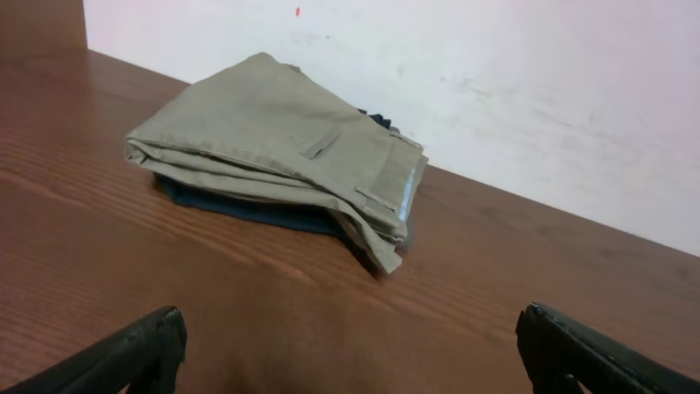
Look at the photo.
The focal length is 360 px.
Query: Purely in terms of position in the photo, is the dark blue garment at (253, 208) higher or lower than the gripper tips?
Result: higher
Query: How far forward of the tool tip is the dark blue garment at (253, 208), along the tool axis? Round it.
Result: 10 inches
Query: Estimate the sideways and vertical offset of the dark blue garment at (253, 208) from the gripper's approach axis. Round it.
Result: left 4 inches, then down 4 inches
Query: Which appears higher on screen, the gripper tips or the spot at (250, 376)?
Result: the gripper tips
